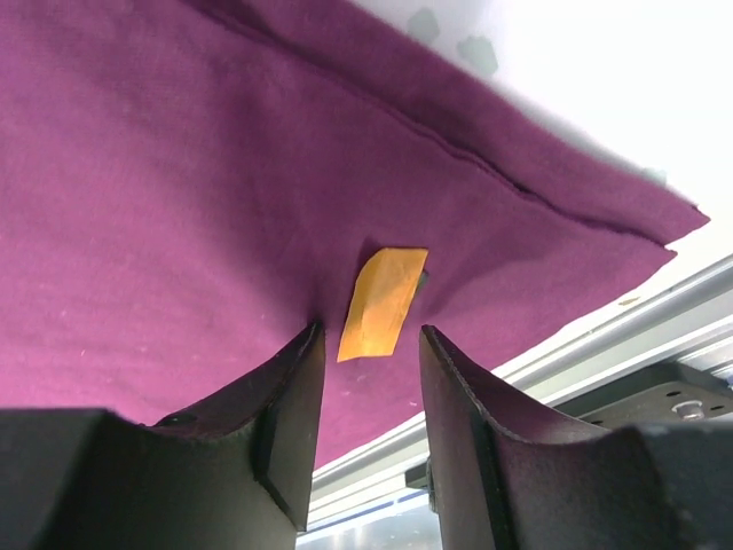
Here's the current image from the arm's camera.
> Of point x=519, y=525 and point x=268, y=229, which has the smaller depth?
1: point x=519, y=525 2: point x=268, y=229
1
> How much distance separates the camera from point x=647, y=71?
1: 35.2 centimetres 2: 8.4 centimetres 3: 17.2 centimetres 4: 4.1 centimetres
2
> What is the range offset of point x=519, y=226 behind point x=238, y=22?
1: 4.0 centimetres 2: 7.9 centimetres
1
> What's the depth of point x=30, y=312 in this frame?
1: 21.0 centimetres 2: 32.8 centimetres 3: 13.5 centimetres
3
> Estimate the distance between the camera and point x=575, y=515.
1: 2.4 centimetres 2: 4.3 centimetres
2
> If you measured straight from point x=519, y=525 to point x=238, y=22 with a ruler, what would you get?
1: 20.9 centimetres 2: 5.5 centimetres 3: 13.4 centimetres 4: 8.5 centimetres
4
> Straight-line distance, point x=575, y=515 to point x=268, y=229?
1: 8.9 centimetres 2: 13.6 centimetres 3: 5.8 centimetres 4: 3.8 centimetres
1
